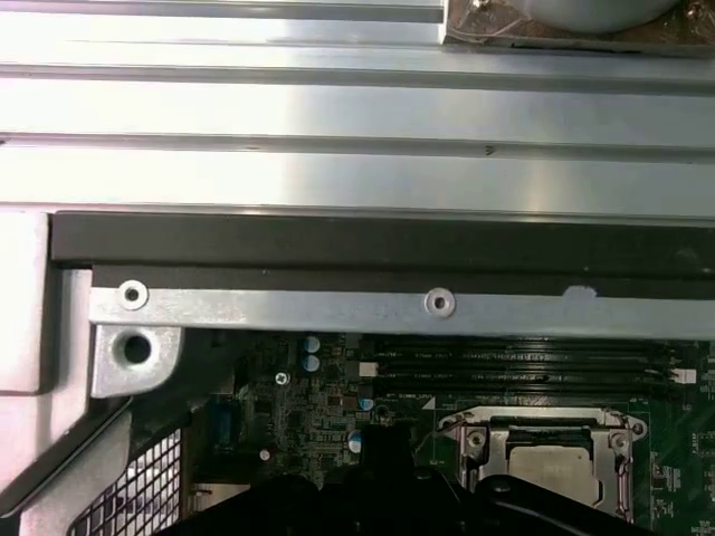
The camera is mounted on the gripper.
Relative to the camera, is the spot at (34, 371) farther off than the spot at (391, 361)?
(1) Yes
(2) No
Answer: (2)
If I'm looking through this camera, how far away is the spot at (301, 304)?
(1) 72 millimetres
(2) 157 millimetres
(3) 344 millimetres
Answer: (1)
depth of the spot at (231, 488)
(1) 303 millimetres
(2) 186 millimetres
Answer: (2)
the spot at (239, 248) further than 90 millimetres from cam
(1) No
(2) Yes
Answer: (1)
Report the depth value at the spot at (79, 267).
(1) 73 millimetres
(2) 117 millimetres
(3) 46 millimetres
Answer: (1)
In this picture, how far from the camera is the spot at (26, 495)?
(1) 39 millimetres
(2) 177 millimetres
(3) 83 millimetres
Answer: (3)
